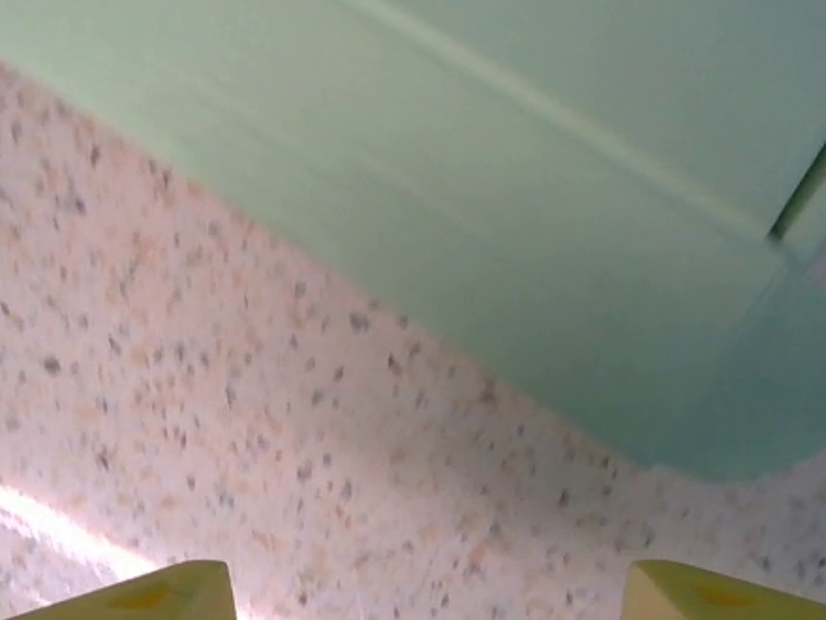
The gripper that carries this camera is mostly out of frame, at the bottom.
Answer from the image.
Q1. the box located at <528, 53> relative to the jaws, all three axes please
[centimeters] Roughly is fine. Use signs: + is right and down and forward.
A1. (+2, -6, +5)

